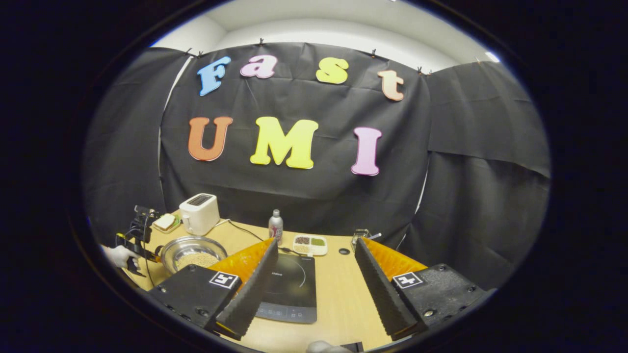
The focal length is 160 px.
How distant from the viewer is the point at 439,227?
63.6cm

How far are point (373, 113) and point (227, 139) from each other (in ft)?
2.886

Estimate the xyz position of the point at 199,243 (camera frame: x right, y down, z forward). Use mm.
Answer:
(-442, 275, 445)

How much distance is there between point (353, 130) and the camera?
2.761ft

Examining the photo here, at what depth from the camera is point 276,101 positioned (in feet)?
2.665

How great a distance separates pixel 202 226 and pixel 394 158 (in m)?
1.103

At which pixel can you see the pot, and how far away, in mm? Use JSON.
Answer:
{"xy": [192, 248], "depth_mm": 415}

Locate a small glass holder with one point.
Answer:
(360,234)

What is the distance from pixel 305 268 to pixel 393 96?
3.705 ft

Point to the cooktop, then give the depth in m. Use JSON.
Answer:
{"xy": [289, 287], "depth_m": 0.379}

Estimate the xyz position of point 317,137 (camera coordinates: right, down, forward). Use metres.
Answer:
(0.012, -0.272, 0.852)

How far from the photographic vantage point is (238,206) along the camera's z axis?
35.10 inches

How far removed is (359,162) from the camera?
0.857 meters

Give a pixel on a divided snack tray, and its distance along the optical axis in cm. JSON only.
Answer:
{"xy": [309, 243], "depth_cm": 69.6}

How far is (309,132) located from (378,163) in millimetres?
435

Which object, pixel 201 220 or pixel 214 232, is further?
pixel 214 232

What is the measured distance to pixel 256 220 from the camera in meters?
0.915

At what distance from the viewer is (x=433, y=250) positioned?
2.037 ft

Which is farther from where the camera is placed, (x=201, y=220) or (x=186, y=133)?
(x=186, y=133)

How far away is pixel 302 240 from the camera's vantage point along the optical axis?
723mm
